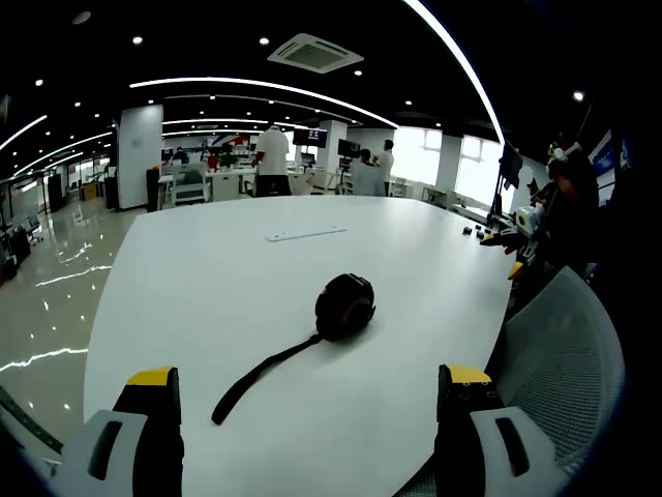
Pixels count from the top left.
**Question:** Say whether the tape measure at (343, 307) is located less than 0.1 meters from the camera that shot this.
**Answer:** no

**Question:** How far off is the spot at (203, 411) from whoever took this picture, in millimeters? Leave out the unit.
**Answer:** 169

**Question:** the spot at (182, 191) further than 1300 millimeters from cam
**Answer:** yes

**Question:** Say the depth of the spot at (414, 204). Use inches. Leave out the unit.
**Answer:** 57.7

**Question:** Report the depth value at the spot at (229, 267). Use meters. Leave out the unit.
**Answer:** 0.434

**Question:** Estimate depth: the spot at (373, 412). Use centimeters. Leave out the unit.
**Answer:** 19.9

